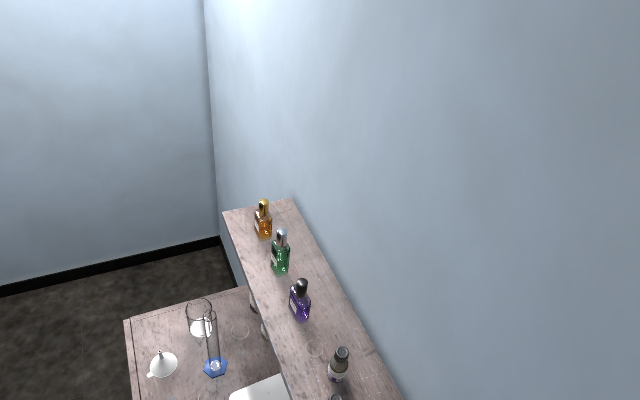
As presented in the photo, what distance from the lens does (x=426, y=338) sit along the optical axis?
2.036 ft

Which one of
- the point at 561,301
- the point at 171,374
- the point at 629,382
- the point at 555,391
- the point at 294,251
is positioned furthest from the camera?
the point at 171,374

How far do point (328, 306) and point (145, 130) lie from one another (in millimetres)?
1349

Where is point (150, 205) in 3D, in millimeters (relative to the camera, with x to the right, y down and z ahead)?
(-848, 28, 2095)

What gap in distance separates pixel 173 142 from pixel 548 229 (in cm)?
178.5

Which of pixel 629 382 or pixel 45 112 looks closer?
pixel 629 382

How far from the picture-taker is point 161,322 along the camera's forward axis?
3.931 feet

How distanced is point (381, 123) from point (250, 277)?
1.459 ft

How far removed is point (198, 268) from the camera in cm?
234.8

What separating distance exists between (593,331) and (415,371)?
1.154ft

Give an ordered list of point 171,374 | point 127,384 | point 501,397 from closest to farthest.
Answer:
point 501,397 → point 171,374 → point 127,384

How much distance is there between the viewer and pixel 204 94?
71.73 inches

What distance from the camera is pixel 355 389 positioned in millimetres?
726

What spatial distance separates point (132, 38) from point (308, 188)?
3.521 feet

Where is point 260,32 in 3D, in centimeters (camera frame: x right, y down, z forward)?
(-14.7, -41.5, 103.7)

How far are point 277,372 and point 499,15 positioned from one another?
1.015 metres

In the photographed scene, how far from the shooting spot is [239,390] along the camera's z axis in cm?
106.6

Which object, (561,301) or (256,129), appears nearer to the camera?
(561,301)

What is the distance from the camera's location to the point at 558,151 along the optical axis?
0.365 meters

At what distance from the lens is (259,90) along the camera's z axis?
3.749ft

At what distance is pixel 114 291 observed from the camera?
218.1 centimetres

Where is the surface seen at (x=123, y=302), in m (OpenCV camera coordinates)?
(-1.005, 0.524, 2.140)

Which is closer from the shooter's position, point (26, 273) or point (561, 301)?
point (561, 301)
